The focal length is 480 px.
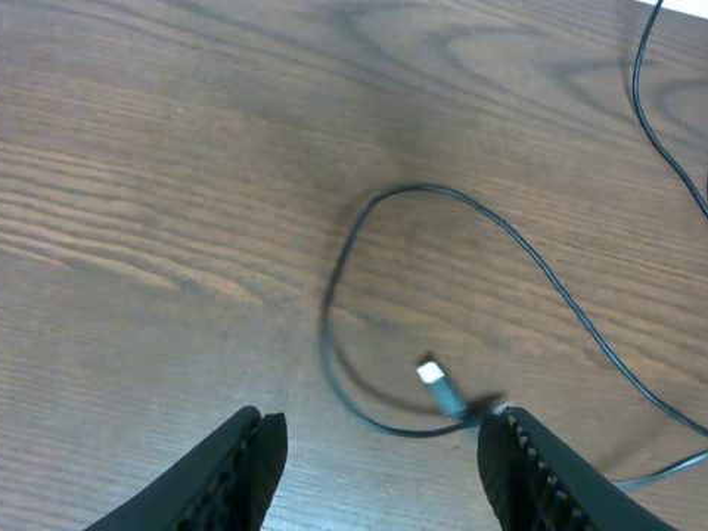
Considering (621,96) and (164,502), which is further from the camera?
(621,96)

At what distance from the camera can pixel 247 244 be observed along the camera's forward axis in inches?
13.86

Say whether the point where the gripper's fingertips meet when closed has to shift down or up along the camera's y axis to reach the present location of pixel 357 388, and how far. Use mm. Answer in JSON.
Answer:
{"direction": "down", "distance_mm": 52}

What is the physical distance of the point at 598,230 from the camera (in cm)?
37.5

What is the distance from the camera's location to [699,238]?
0.380 meters

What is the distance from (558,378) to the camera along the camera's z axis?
13.53 inches

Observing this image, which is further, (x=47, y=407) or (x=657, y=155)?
(x=657, y=155)

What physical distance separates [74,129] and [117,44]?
7.7cm

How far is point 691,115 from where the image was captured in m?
0.409

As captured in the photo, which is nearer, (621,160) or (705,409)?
(705,409)

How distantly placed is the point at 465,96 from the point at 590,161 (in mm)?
119

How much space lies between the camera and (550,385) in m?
0.342

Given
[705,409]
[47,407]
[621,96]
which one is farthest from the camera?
[621,96]

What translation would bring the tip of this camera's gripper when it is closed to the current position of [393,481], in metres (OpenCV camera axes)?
(0.021, 0.111, 0.225)

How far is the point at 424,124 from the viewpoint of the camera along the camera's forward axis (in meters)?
0.387

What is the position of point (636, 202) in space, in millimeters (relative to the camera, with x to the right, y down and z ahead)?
(236, -52, 384)

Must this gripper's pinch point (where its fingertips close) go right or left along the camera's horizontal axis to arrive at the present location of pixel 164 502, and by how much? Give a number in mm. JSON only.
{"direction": "left", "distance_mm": 29}

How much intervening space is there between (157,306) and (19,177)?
0.137 meters

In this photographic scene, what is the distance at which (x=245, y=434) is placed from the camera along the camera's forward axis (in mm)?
86

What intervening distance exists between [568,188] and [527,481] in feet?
1.150

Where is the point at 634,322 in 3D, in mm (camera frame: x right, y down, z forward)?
(219, 44, 358)

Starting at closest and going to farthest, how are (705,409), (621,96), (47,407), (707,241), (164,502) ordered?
(164,502), (47,407), (705,409), (707,241), (621,96)

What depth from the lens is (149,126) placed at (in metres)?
0.369

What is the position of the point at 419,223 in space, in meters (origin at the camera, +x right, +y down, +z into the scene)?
(0.051, -0.032, 0.365)

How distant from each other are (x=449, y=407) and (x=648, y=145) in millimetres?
286

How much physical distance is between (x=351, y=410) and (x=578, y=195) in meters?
0.249

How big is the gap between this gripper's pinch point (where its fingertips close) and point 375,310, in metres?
0.252
